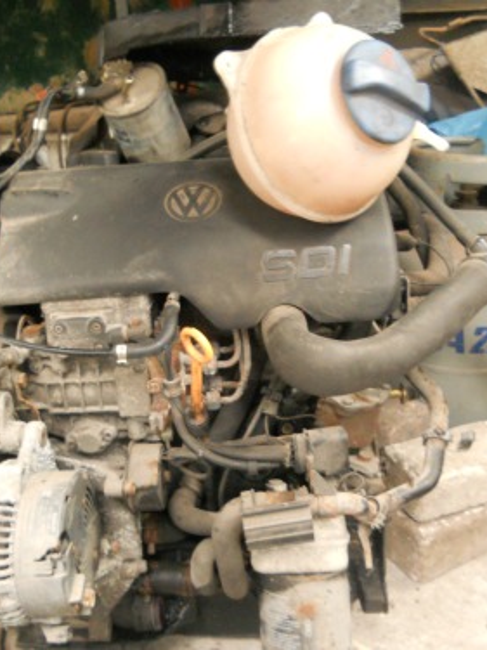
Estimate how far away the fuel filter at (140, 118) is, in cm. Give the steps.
Endpoints: (138, 65), (175, 161)
Physical span ≈ 12.5 cm
Span in the image = √((175 - 138)² + (161 - 65)²) = 103 px
Focal length ≈ 680 px
Distance = focal length × physical span / span in the image = 680 × 12.5 / 103 = 82.5 cm
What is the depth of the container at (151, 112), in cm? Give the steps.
Endpoints: (138, 65), (174, 161)
Physical span ≈ 12.5 cm
Span in the image = √((174 - 138)² + (161 - 65)²) = 103 px
Distance = focal length × physical span / span in the image = 680 × 12.5 / 103 = 82.5 cm
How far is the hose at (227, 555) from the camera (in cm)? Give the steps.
Endpoints: (227, 502), (237, 600)
Physical span ≈ 9.9 cm
Span in the image = √((237 - 227)² + (600 - 502)²) = 99 px
Distance = focal length × physical span / span in the image = 680 × 9.9 / 99 = 68.0 cm
